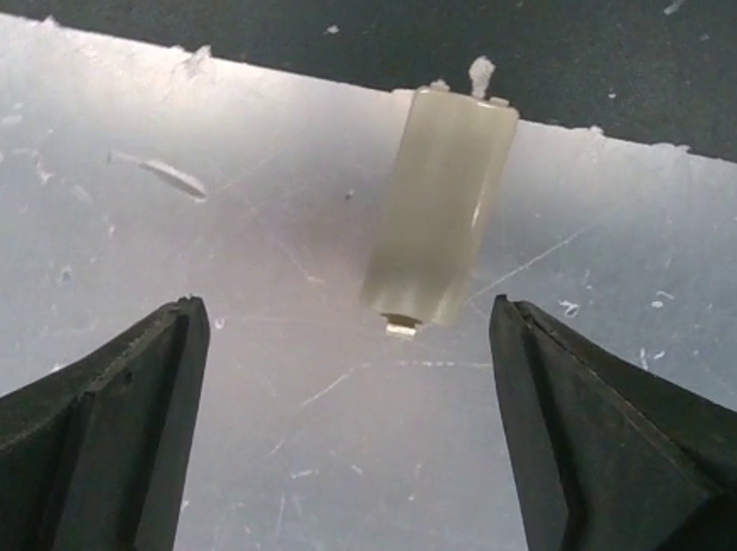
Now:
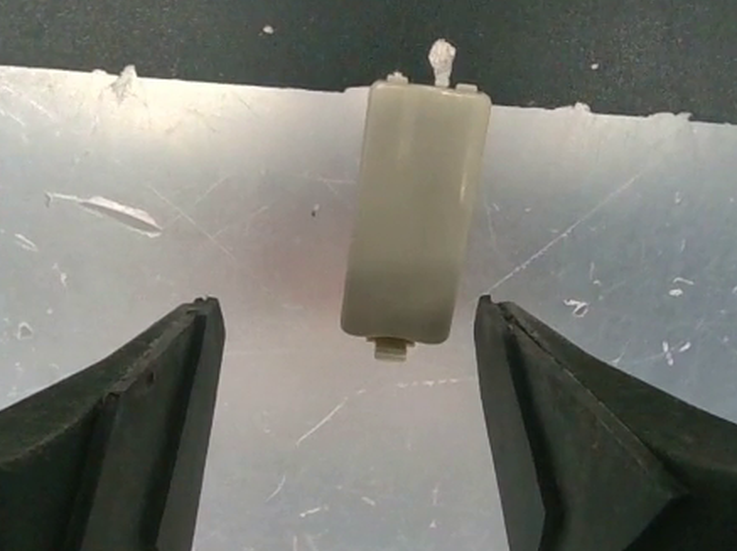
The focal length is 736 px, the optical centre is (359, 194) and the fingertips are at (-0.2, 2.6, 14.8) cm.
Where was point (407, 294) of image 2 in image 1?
[422, 281]
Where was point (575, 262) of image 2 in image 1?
[573, 267]
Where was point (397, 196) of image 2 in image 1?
[425, 191]
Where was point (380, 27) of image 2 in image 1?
[430, 40]
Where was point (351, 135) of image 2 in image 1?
[392, 131]
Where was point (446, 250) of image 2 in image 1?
[461, 245]
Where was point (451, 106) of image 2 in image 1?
[483, 117]
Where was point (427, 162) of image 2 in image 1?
[455, 164]
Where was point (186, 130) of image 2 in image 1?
[246, 109]
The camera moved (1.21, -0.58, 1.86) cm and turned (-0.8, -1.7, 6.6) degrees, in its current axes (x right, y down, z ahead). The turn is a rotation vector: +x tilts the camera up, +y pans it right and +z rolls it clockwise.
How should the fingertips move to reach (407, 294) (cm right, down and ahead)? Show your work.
Same point in image 1: (422, 281)
Lens distortion: small
With the camera's turn undone = (422, 281) rotated by (0.8, 1.7, -6.6) degrees = (453, 262)
Parallax in x = 453 − 407 = 46 px
Pixels from centre = 453 − 359 = 94 px
Depth = (focal length × move right − pixels from centre × move ahead) ÷ parallax = (736 × 1.21 − 94 × 1.86) ÷ 46 = (890.56 − 174.84) ÷ 46 = 715.72 ÷ 46 = 15.6 cm
Right of the camera = (x − centre x) × depth ÷ focal length = (407 − 359) × 15.6 ÷ 736 = 1.0 cm
Down from the camera = (y − centre y) × depth ÷ focal length = (294 − 194) × 15.6 ÷ 736 = 2.1 cm
Offset = (right, down, depth) − fingertips = (1.0, 2.1, 15.6) − (-0.2, 2.6, 14.8) = (1.2, -0.5, 0.8) cm
Between the fingers? maybe
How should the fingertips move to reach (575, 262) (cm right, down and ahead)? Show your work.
Same point in image 1: (573, 267)
Lens distortion: small
With the camera's turn undone = (573, 267) rotated by (0.8, 1.7, -6.6) degrees = (603, 231)
Parallax in y = 231 − 262 = -31 px
Pixels from centre = 231 − 194 = 37 px
Depth = (focal length × move down − pixels from centre × move ahead) ÷ parallax = (736 × (-0.58) − 37 × 1.86) ÷ (-31) = (-426.88 − 68.82) ÷ (-31) = -495.7 ÷ (-31) = 16.0 cm
Right of the camera = (x − centre x) × depth ÷ focal length = (575 − 359) × 16.0 ÷ 736 = 4.7 cm
Down from the camera = (y − centre y) × depth ÷ focal length = (262 − 194) × 16.0 ÷ 736 = 1.5 cm
Offset = (right, down, depth) − fingertips = (4.7, 1.5, 16.0) − (-0.2, 2.6, 14.8) = (4.9, -1.1, 1.2) cm
Between the fingers? no
